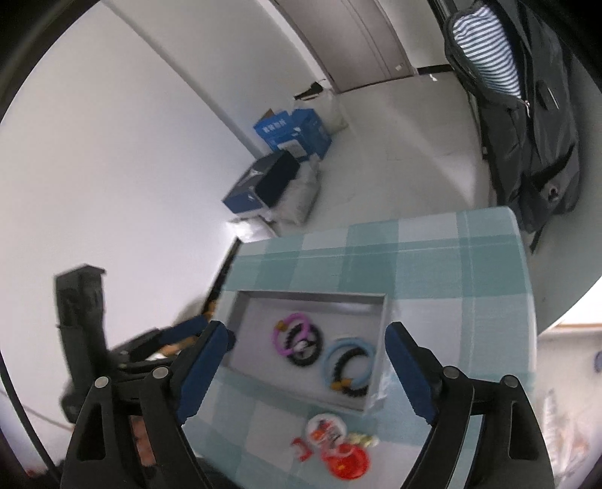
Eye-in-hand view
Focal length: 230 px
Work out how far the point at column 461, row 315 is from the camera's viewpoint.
18.2 centimeters
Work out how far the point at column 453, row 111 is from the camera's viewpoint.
94.4 centimeters
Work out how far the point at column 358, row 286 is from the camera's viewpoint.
26.2 centimeters
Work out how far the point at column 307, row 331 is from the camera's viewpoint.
24.8 centimeters
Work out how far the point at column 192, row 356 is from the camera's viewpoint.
7.8 centimeters
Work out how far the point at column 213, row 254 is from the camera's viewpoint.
107.4 centimeters
